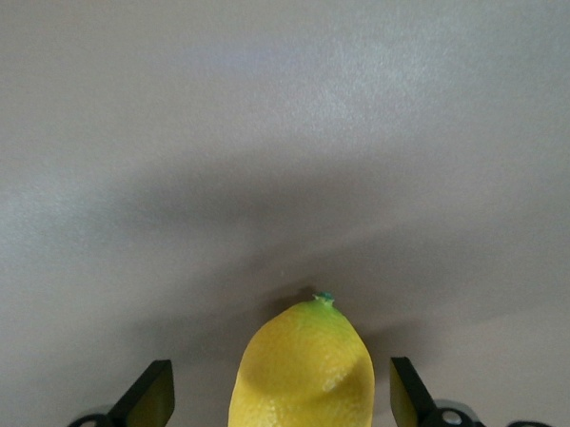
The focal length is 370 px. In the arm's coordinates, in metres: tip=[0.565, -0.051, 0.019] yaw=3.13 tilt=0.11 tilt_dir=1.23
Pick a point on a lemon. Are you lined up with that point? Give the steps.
Lemon: pixel (303, 392)
Where the gripper would land: (282, 363)
Error right in the image ≈ 0.010 m
Error up in the image ≈ 0.004 m
Image right, in the arm's axes = (cos(yaw), sin(yaw)) = (cos(3.13), sin(3.13)) = (-1.000, 0.012)
Image up, in the arm's axes = (-sin(yaw), cos(yaw)) = (-0.012, -1.000)
Move = error right * image right + error up * image up = 0.010 * (-1.000, 0.012) + 0.004 * (-0.012, -1.000) = (-0.010, -0.004) m
Target = tip + move = (0.565, -0.051) + (-0.010, -0.004) = (0.555, -0.055) m
Distance to move = sqrt((-0.010)^2 + (-0.004)^2) = 0.011 m
Lined up (within 0.02 m)? 0.011 < 0.02, so yes
